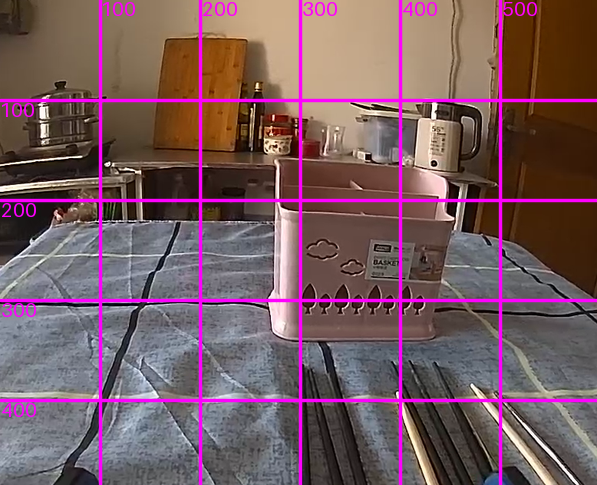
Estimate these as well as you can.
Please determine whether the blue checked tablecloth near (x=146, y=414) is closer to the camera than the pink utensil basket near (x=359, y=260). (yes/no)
yes
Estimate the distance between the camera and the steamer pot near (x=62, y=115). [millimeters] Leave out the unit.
1376
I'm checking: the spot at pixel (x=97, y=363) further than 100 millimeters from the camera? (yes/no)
yes
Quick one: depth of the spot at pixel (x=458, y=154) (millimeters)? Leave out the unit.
1420
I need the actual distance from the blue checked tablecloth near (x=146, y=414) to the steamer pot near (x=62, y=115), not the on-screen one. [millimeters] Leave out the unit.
1400
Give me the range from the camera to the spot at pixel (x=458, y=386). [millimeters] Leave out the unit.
332
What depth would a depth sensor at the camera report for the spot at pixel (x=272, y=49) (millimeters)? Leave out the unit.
1709
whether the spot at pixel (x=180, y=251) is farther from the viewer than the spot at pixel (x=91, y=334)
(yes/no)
yes
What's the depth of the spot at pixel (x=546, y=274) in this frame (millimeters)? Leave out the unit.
620
